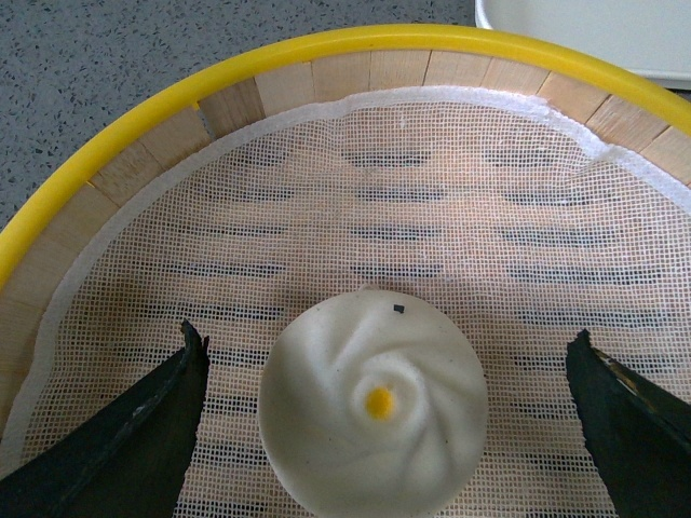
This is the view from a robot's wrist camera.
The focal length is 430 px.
[INFO] d(the spot at pixel (330, 473), the bun at (373, 414)): 0.015 metres
[INFO] the spot at pixel (439, 120) depth: 0.138 metres
[INFO] sensor-to-spot at pixel (21, 327) distance: 0.103 metres
